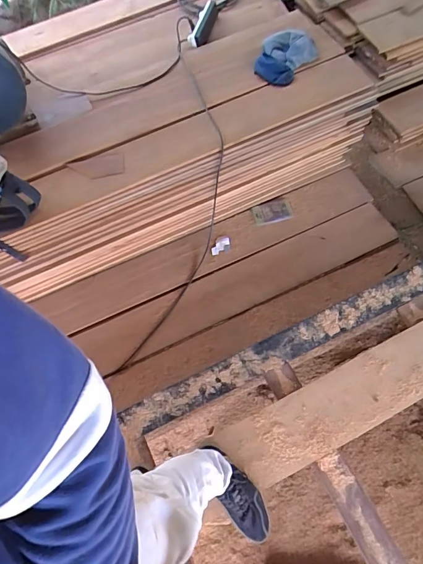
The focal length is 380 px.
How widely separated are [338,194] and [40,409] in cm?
156.8

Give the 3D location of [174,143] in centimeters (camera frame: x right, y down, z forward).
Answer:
(-13.2, -49.9, 134.8)

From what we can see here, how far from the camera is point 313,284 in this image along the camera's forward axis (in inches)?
56.66

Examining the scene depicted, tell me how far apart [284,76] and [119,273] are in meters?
0.986

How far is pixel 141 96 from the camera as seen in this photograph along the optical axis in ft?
4.720

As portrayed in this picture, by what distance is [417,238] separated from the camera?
2.538 m

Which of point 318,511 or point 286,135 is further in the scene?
point 318,511

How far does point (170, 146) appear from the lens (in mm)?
1343

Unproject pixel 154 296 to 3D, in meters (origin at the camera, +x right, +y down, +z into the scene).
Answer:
(-0.219, 0.056, 1.449)

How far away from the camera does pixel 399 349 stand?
1228 millimetres

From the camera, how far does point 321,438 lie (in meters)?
1.106

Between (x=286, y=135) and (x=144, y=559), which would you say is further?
(x=286, y=135)

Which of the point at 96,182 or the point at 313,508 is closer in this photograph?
the point at 96,182

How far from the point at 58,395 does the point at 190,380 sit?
1.008 meters

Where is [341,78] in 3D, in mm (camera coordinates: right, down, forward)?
(495, -773, 1428)

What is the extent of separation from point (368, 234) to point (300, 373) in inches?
36.97

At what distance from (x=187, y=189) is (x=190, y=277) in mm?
338

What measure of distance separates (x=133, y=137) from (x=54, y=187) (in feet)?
1.082

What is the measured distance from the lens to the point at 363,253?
1.477 metres

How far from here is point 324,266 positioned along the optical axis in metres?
1.456

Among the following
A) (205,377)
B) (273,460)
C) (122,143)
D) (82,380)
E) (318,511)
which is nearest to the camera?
(82,380)

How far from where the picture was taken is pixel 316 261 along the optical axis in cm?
147.1

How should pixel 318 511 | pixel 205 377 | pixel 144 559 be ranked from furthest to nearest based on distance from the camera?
pixel 318 511 → pixel 205 377 → pixel 144 559
